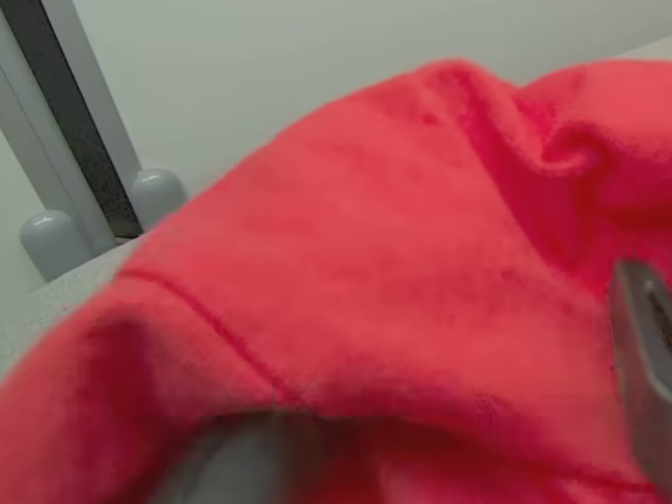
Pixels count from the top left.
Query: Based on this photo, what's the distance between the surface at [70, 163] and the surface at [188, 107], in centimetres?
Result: ~9.5 cm
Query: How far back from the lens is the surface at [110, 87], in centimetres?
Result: ~54.4 cm
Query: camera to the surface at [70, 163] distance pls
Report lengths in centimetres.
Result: ~56.4 cm
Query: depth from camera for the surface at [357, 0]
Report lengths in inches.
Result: ~22.8 in
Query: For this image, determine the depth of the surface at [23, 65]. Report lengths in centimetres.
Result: ~51.6 cm
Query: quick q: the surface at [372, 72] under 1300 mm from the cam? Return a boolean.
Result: True
